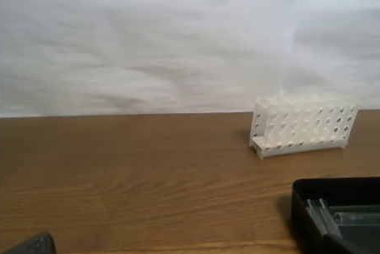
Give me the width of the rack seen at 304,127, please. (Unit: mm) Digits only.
102
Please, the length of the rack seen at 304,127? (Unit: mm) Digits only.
185
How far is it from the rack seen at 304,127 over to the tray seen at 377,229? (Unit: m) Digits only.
0.194
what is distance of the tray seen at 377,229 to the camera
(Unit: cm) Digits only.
33.2
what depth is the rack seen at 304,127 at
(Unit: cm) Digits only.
46.3
